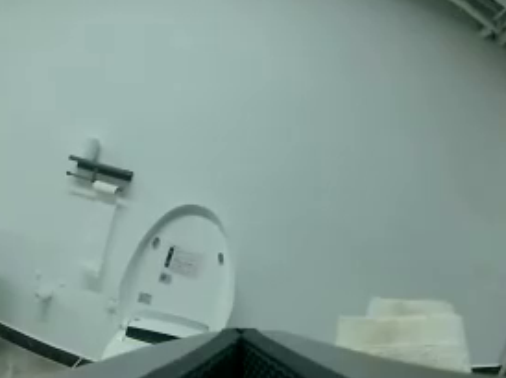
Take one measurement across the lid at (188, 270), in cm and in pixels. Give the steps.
True span ≈ 42.9 cm
Opposite edges: (126, 270), (233, 270)
Apparent span = 233 − 126 = 107 px
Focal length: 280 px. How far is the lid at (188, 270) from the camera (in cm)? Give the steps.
Depth = focal length × true span ÷ apparent span = 280 × 42.9 ÷ 107 = 112.3 cm
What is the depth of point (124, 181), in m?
1.233
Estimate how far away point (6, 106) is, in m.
1.221
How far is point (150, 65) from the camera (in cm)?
124.4
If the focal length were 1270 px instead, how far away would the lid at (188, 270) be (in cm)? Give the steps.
Depth = focal length × true span ÷ apparent span = 1270 × 42.9 ÷ 107 = 509.2 cm
